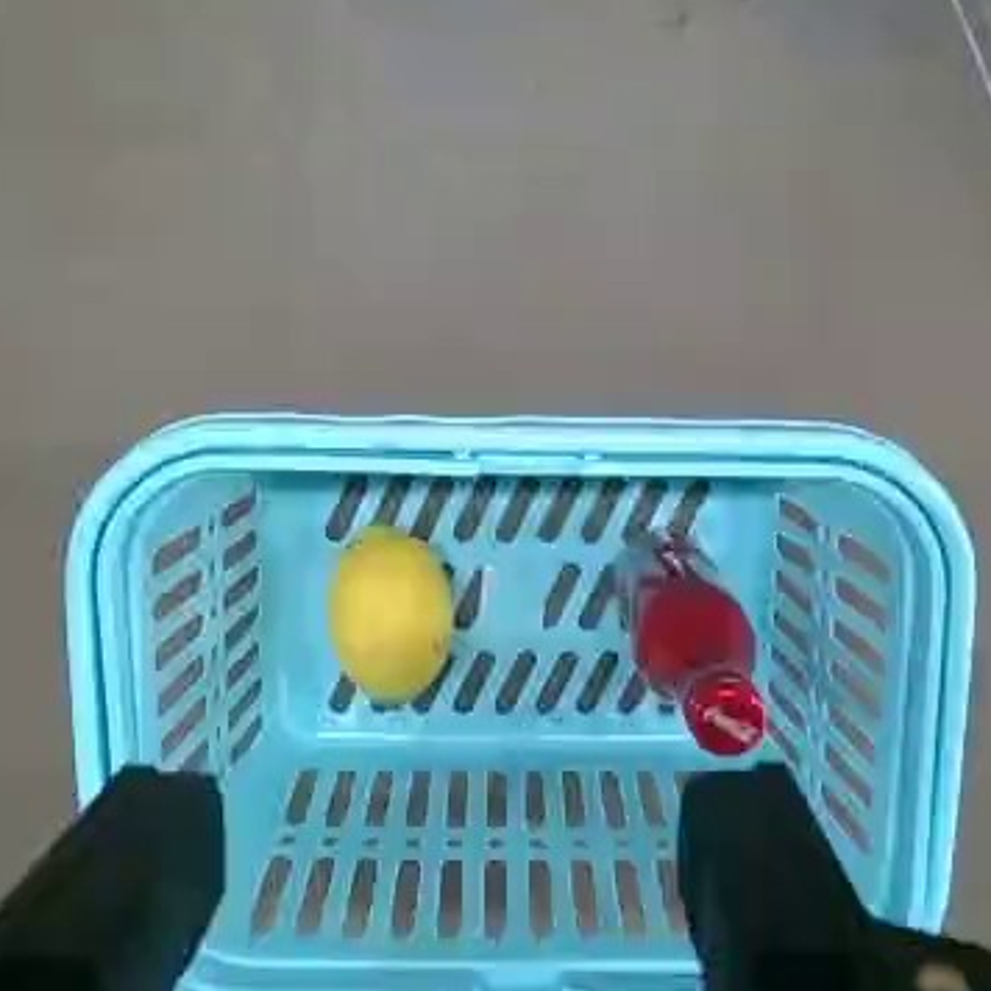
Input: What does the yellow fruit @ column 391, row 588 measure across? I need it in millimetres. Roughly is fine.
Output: 56 mm
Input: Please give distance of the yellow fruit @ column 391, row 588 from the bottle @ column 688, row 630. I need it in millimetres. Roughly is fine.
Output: 146 mm
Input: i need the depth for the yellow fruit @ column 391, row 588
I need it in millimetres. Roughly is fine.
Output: 503 mm
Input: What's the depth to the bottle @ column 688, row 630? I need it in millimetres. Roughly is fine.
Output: 434 mm
